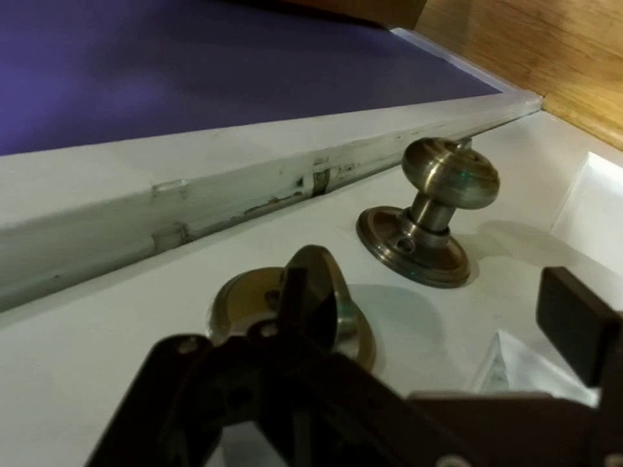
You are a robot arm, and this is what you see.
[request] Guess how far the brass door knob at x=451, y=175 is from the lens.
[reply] roughly 22.7 centimeters
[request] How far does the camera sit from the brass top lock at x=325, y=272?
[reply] roughly 16.1 centimeters
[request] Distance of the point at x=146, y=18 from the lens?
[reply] roughly 44.3 centimeters
